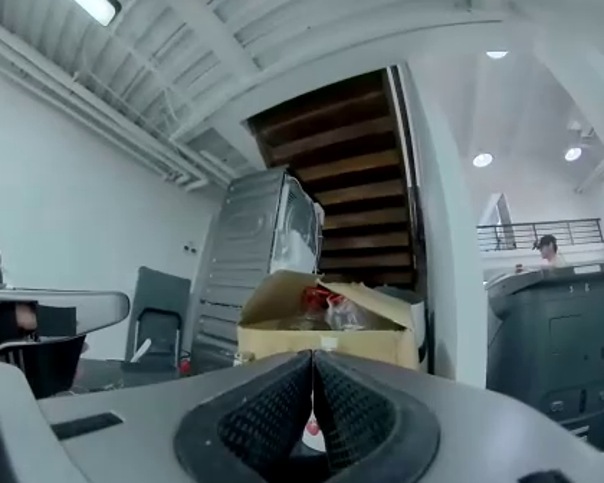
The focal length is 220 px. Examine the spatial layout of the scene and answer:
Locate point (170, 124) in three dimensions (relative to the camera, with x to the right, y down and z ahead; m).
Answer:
(-1.436, -1.270, 2.015)

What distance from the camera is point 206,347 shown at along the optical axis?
107.0 centimetres

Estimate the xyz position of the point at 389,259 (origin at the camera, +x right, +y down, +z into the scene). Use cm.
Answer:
(93.7, 19.3, 222.1)

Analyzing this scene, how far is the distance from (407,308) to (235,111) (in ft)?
6.12

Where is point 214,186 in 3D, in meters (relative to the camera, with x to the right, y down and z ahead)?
(-1.174, -0.746, 2.793)

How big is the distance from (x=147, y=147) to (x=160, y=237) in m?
1.01

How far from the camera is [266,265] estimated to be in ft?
3.51

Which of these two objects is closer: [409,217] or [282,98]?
[282,98]

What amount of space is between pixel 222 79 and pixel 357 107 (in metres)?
1.16

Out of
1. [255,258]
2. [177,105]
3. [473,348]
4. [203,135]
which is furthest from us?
[203,135]

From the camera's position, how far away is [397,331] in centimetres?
43.6

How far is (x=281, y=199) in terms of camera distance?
119.9 cm

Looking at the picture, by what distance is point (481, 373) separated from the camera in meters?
0.47

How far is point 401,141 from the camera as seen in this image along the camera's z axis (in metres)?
1.53

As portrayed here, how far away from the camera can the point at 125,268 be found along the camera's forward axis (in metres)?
1.90

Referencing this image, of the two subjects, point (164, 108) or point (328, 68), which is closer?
point (328, 68)

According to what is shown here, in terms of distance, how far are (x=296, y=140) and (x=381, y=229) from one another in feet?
4.00

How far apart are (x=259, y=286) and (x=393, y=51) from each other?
5.010 feet

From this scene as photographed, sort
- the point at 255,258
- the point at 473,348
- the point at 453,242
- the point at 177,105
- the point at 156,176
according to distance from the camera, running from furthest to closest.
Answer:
the point at 156,176
the point at 177,105
the point at 255,258
the point at 453,242
the point at 473,348

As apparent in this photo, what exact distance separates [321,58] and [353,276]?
88.14 inches

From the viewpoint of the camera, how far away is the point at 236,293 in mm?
1095

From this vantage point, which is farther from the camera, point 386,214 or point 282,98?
point 386,214

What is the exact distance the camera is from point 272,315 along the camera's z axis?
0.88 m
